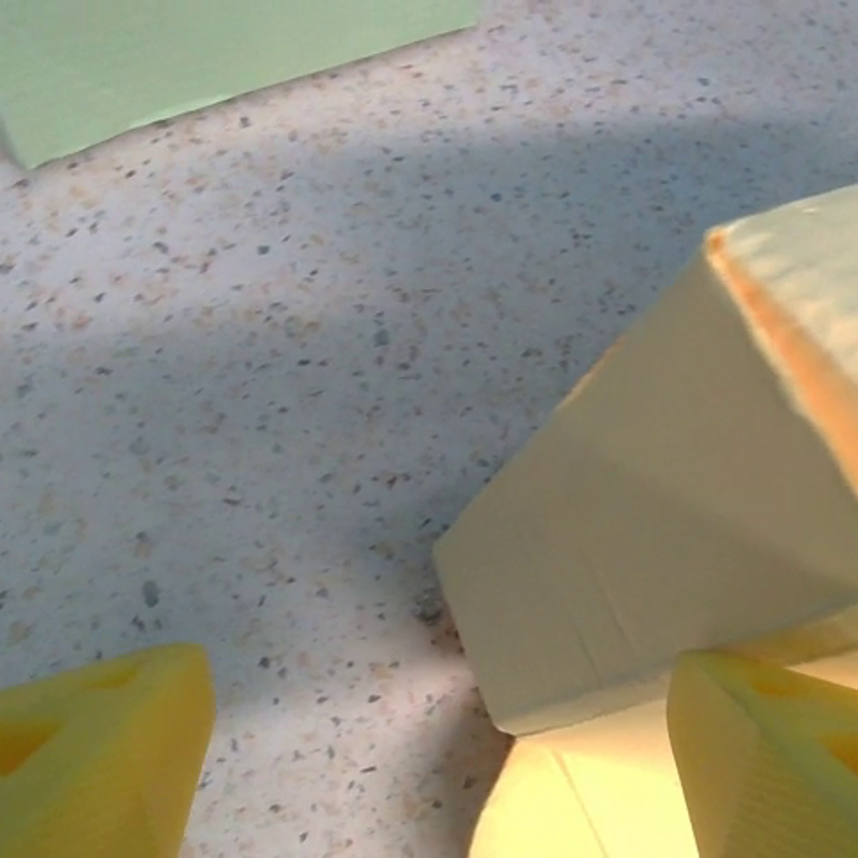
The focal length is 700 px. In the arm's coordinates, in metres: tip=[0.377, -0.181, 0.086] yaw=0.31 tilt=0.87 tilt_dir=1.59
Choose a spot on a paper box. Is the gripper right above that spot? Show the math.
Paper box: at (771, 472)
Where the gripper would land: (338, 681)
Error right in the picture ≈ 0.032 m
Error up in the picture ≈ 0.024 m
Picture right, in the arm's axes = (cos(yaw), sin(yaw)) = (cos(0.31), sin(0.31)) = (0.952, 0.305)
Picture up, in the arm's axes = (-sin(yaw), cos(yaw)) = (-0.305, 0.952)
Move = error right · picture right + error up · picture up = 0.032 · (0.952, 0.305) + 0.024 · (-0.305, 0.952) = (0.023, 0.033) m
Goal = tip + move = (0.377, -0.181) + (0.023, 0.033) = (0.400, -0.148) m
Length of the move = √(0.023² + 0.033²) = 0.040 m
Lined up (within 0.02 m)? 0.040 ≥ 0.02, so no
